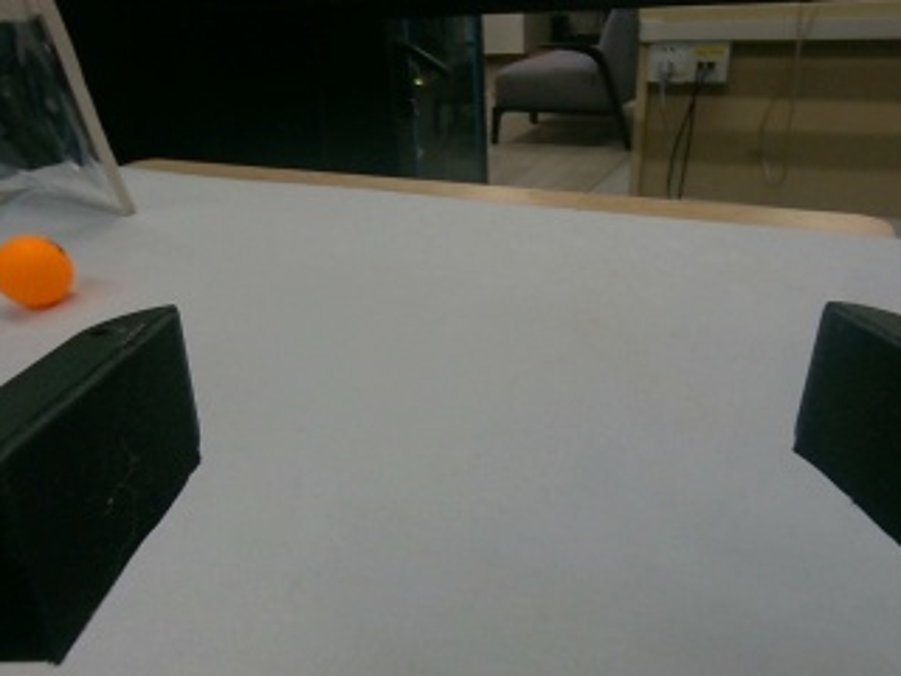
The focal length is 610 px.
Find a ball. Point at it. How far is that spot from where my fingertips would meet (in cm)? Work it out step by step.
Where the fingertips would meet: at (500, 373), depth ≈ 11.2 cm
Ball: at (32, 274), depth ≈ 33.9 cm
Ahead = object depth − fingertip depth = 33.9 − 11.2 = 22.7 cm
Right of the fingertips ≈ -24.3 cm
Down from the fingertips ≈ -4.2 cm
Straight-line distance = √(ahead² + right² + down²) = √(22.7² + (-24.3)² + (-4.2)²) = 33.5 cm
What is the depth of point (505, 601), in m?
0.17
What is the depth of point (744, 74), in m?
1.34
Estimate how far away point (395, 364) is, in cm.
27.4
